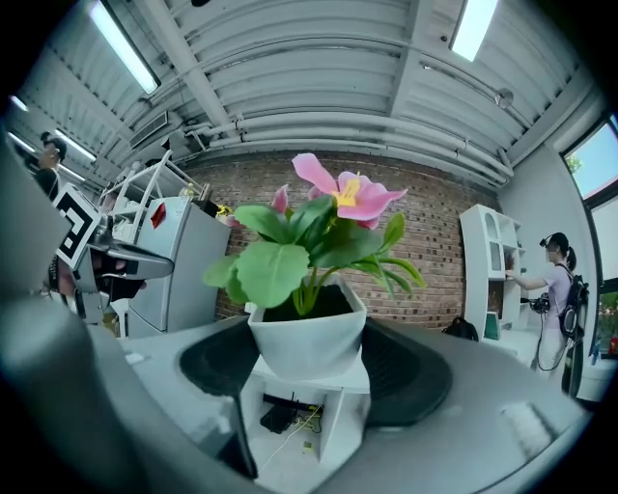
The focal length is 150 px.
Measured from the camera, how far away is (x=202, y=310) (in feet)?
3.172

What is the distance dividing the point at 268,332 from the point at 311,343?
0.023m

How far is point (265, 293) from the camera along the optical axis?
53mm

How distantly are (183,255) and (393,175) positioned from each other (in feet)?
6.473

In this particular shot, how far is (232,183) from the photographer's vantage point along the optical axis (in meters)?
1.452

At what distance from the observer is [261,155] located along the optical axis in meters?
1.519

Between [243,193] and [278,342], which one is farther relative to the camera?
[243,193]

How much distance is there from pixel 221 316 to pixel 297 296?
1410mm

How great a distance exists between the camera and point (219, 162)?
157.1cm

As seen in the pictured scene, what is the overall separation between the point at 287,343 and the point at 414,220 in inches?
60.68

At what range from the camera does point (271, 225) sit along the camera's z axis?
7.5cm

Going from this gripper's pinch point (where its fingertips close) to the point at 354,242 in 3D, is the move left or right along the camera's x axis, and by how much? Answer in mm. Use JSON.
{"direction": "right", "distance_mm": 31}

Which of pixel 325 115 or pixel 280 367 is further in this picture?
pixel 325 115

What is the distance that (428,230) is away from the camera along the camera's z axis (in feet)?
3.829

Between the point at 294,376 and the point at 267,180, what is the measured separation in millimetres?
1596

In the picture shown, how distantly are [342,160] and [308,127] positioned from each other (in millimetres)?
486

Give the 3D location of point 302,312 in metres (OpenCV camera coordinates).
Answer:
(-0.004, 0.041, 0.085)

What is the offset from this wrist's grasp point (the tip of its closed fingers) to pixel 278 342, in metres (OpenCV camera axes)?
(-0.010, -0.001, -0.038)

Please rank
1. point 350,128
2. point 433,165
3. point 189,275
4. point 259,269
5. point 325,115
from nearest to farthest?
point 259,269
point 189,275
point 325,115
point 350,128
point 433,165

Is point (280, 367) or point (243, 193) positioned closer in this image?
point (280, 367)

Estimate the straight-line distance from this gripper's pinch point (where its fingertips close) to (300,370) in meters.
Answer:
0.040

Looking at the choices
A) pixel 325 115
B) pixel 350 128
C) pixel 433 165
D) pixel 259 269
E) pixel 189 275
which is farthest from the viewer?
pixel 433 165

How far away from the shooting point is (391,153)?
138.0 cm

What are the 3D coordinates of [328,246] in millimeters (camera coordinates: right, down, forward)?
(10, 0, 78)

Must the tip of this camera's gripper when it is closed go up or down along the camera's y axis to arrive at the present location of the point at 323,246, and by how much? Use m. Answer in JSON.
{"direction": "up", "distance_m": 0.053}

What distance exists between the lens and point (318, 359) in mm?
73

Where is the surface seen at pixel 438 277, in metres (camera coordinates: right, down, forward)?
(1.174, 0.288, 1.058)
